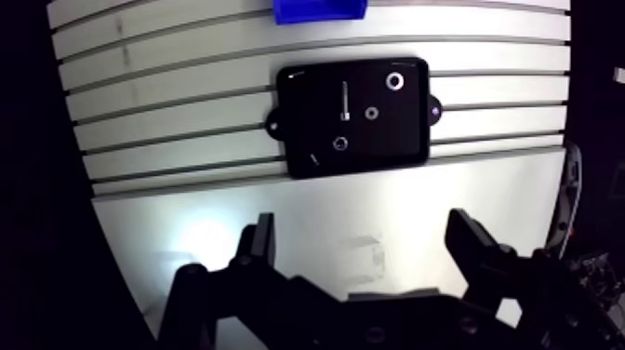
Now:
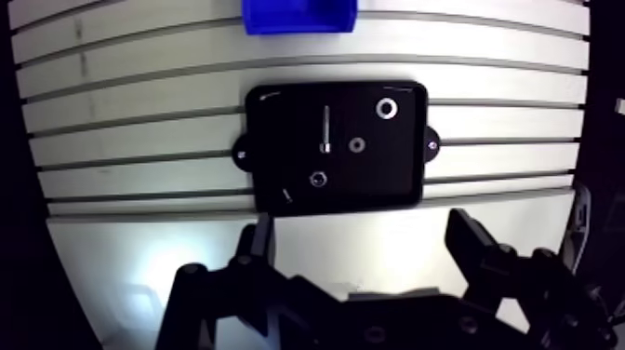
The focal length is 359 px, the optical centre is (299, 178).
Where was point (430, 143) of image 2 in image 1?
[433, 110]
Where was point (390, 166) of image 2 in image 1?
[400, 130]
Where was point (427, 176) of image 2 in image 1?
[432, 138]
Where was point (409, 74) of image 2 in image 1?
[413, 52]
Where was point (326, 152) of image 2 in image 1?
[346, 120]
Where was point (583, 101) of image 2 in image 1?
[568, 69]
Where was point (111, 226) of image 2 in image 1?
[153, 199]
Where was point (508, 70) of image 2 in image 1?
[498, 44]
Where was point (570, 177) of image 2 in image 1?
[561, 136]
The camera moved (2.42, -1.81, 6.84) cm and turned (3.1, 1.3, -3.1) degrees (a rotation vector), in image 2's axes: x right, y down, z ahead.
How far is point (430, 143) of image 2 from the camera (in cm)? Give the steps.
Match in image 1: (433, 110)
Lens distortion: too large to triangulate
Depth by eye ≈ 39.7 cm
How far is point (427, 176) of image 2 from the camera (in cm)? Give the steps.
Match in image 1: (432, 138)
Lens distortion: too large to triangulate
Depth by eye ≈ 42.5 cm
